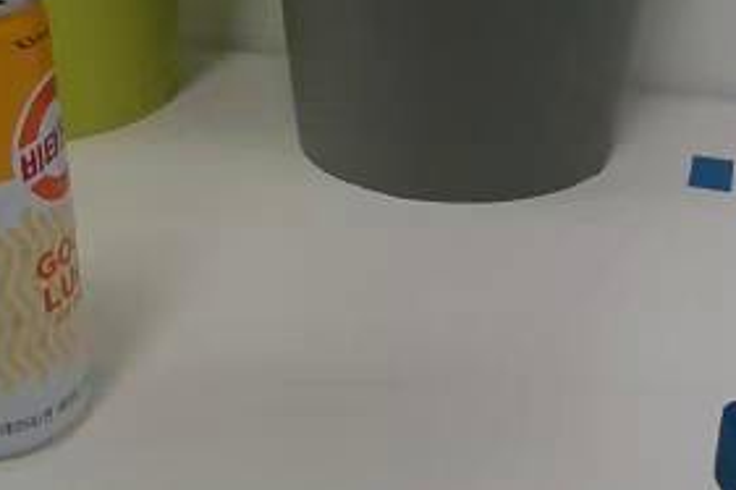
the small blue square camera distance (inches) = 19
